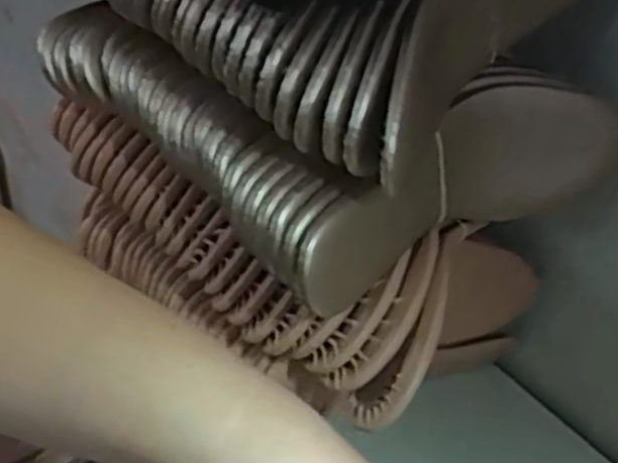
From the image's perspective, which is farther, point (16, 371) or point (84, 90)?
point (84, 90)

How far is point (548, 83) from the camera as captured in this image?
17.01 inches

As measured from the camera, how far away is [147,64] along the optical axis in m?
0.421

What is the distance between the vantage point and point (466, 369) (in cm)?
57.6

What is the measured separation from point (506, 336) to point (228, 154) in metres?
0.270

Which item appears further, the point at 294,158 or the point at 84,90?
the point at 84,90

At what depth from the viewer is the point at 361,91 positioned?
0.323 metres

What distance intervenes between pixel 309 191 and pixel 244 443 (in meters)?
0.161

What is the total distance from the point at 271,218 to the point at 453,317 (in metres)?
0.212

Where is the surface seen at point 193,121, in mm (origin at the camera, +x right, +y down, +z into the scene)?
(-59, -56, 398)

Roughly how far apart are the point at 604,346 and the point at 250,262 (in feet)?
0.948

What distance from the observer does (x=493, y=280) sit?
51.7 cm

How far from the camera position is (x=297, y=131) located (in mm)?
343

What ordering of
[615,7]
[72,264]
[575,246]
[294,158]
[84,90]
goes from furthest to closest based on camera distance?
[575,246] > [84,90] > [615,7] > [294,158] > [72,264]

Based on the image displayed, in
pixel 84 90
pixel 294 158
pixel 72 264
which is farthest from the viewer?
pixel 84 90

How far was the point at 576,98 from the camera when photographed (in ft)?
1.403

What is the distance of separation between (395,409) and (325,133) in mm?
133

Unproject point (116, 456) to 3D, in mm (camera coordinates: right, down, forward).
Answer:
(-55, 64, 223)

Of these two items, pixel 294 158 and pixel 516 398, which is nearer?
pixel 294 158

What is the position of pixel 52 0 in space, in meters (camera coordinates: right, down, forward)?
(-0.434, -0.391, 1.310)

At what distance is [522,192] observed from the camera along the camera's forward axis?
0.433 metres

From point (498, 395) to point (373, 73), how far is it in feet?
1.060

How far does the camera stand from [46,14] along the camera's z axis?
135.8cm
